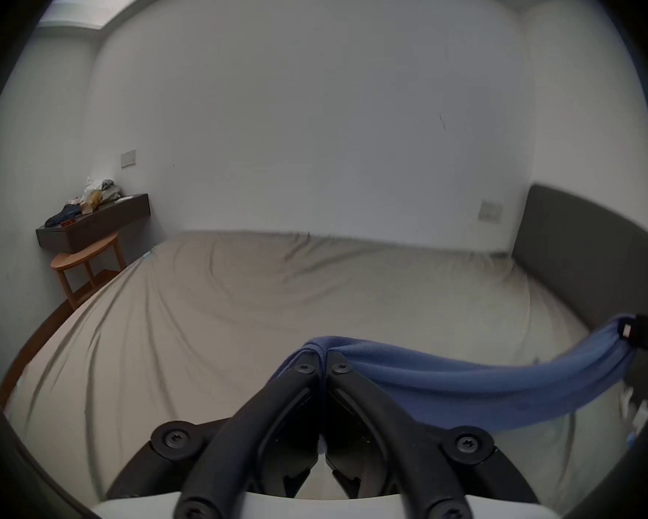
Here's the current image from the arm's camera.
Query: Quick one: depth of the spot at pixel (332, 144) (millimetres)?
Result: 840 millimetres
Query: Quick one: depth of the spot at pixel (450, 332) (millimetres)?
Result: 473 millimetres
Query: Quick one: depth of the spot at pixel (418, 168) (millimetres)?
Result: 852 millimetres
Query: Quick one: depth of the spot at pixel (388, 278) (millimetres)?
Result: 714 millimetres
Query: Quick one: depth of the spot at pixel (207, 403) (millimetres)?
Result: 284 millimetres
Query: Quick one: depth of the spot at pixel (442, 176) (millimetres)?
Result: 856 millimetres
